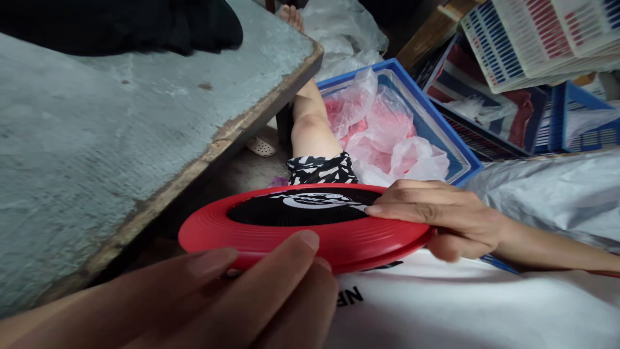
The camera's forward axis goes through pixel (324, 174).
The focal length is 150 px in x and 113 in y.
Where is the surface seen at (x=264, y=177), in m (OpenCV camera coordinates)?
(-0.356, 0.026, 0.905)

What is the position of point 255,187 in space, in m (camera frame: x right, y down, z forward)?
(-0.402, 0.099, 0.890)

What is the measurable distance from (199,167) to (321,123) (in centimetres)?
32.5

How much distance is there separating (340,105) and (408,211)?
615 millimetres

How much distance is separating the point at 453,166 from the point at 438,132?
0.965 ft

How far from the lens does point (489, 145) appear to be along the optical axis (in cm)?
91.6

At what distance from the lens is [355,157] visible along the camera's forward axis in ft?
1.787

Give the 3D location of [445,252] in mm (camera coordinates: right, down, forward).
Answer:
(79, 67, 100)

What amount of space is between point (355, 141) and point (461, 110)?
104.5cm

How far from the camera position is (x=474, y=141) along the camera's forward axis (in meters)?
0.915

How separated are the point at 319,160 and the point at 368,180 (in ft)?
0.478

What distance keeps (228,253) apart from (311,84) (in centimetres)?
64.4

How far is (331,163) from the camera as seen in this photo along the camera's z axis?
1.304 feet

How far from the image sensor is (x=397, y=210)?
12.2 cm

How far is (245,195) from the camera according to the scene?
0.279 metres

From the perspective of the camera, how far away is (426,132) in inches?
32.93

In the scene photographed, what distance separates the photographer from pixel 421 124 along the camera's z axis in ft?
2.697

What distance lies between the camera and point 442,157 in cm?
56.7
